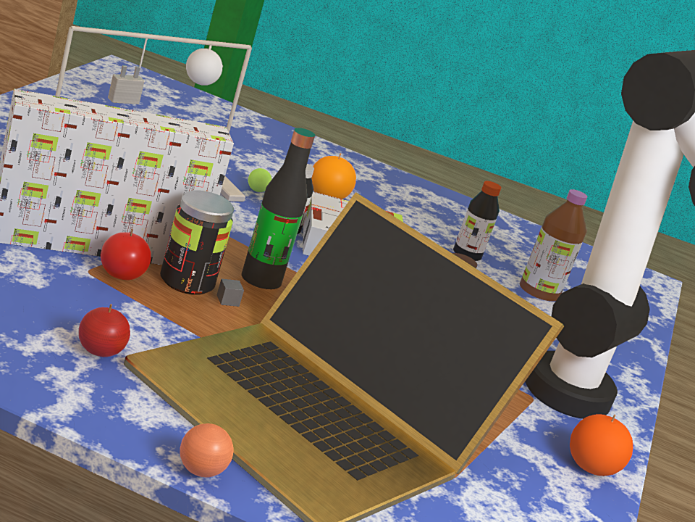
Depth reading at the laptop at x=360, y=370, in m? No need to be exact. 1.6 meters
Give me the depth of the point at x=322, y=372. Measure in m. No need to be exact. 1.6 meters
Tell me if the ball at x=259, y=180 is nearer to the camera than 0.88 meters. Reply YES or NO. NO
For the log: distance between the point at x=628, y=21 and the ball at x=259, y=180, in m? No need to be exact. 2.6 meters
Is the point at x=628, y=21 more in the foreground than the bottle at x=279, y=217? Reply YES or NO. NO
